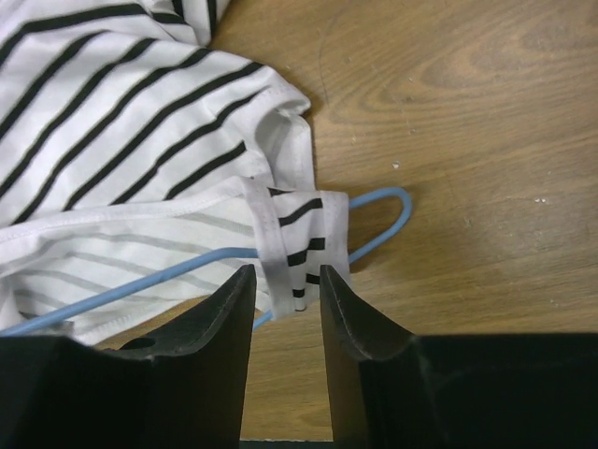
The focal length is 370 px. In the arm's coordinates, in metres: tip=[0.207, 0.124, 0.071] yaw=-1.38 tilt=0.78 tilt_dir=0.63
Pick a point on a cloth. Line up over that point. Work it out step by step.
Cloth: pixel (156, 149)
Going straight down, the gripper lands at: (297, 267)
Gap right in the image ≈ -0.095 m
Gap up in the image ≈ 0.052 m
Image right, in the arm's axes = (cos(yaw), sin(yaw)) = (cos(-1.38), sin(-1.38)) = (0.190, -0.982)
Image up, in the arm's axes = (-sin(yaw), cos(yaw)) = (0.982, 0.190)
Move = gap right × image right + gap up × image up = -0.095 × (0.190, -0.982) + 0.052 × (0.982, 0.190) = (0.033, 0.103) m
Target = tip + move = (0.207, 0.124) + (0.033, 0.103) = (0.240, 0.227) m
Distance to move = √(0.033² + 0.103²) = 0.108 m
Lined up to begin with (within 0.02 m)? 0.108 ≥ 0.02, so no
